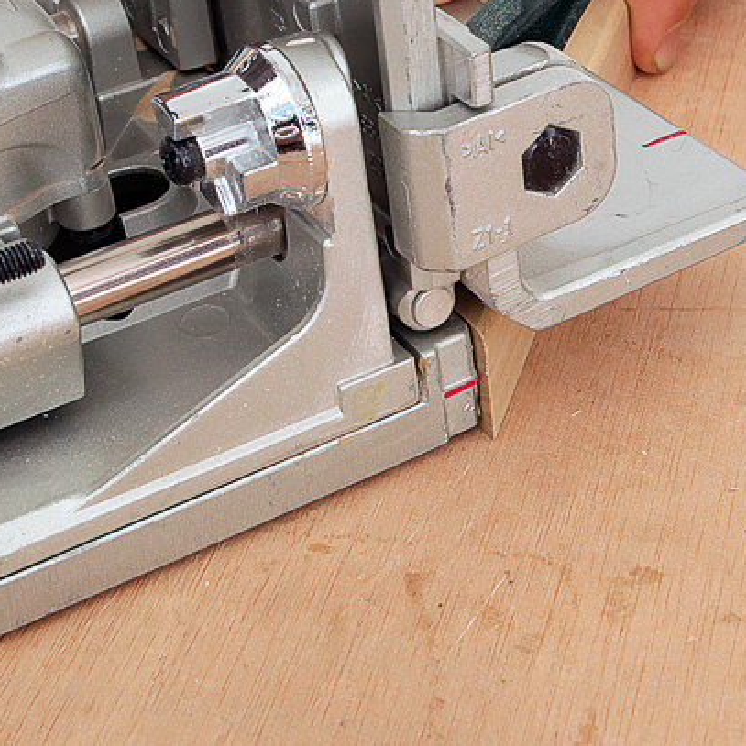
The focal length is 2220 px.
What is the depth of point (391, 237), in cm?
38.9
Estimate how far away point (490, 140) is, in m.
0.370
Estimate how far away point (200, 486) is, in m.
0.385
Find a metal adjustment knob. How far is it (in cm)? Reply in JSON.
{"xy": [246, 134], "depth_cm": 36.4}
